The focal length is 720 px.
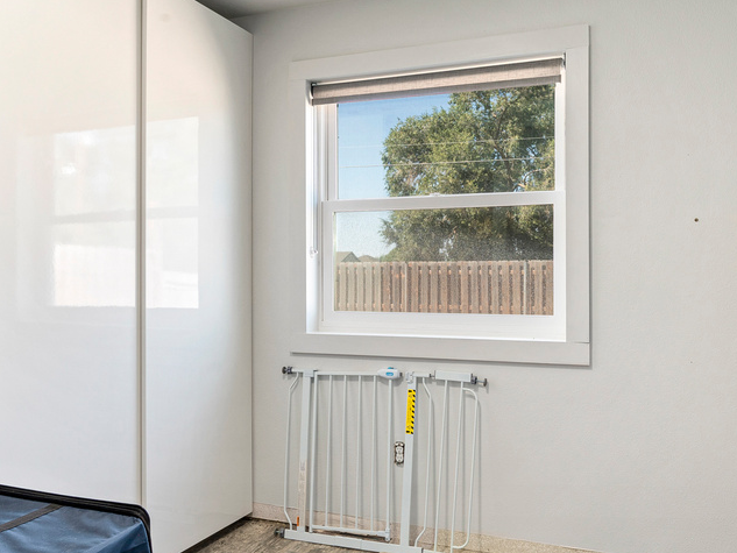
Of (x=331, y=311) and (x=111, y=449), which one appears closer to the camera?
(x=111, y=449)

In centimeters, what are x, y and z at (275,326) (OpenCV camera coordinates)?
(-43, 24, 335)

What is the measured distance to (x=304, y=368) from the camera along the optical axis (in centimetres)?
329

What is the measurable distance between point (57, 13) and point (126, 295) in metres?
0.96

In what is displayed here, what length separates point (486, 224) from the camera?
3.14 meters

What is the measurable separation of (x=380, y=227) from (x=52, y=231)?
4.82 ft

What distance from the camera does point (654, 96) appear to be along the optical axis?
276 cm

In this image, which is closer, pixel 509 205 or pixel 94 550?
pixel 94 550

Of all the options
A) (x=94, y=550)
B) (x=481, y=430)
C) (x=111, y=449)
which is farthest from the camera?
(x=481, y=430)

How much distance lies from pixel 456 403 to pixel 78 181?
1705 millimetres

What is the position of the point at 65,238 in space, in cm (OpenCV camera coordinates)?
(-99, -12, 237)

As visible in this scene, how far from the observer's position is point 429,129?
3.25 metres

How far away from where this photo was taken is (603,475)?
9.17 ft

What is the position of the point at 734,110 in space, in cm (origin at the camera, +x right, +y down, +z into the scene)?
(133, -60, 266)

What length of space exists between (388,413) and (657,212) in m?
1.36

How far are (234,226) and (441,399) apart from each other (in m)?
1.20

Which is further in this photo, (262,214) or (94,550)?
(262,214)

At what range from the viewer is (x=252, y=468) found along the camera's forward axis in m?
3.38

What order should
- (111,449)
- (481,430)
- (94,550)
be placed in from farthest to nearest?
1. (481,430)
2. (111,449)
3. (94,550)

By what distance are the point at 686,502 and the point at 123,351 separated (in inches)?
85.0

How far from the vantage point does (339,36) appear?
10.8 feet

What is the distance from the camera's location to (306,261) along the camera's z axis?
330cm

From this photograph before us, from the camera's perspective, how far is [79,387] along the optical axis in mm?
2413
